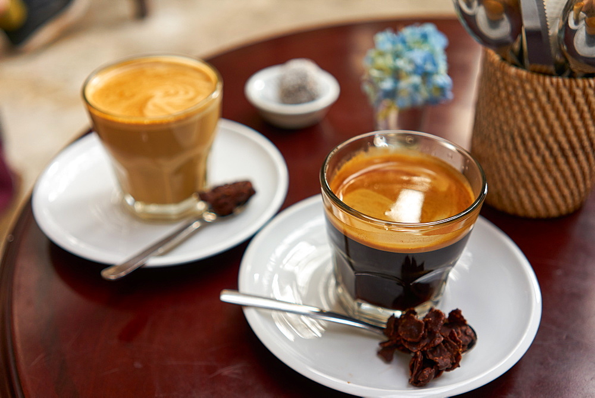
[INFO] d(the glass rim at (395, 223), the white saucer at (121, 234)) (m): 0.190
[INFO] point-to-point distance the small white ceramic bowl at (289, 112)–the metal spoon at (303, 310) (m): 0.189
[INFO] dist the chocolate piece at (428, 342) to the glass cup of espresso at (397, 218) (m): 0.060
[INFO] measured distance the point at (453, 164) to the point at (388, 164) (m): 0.035
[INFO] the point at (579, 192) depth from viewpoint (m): 0.450
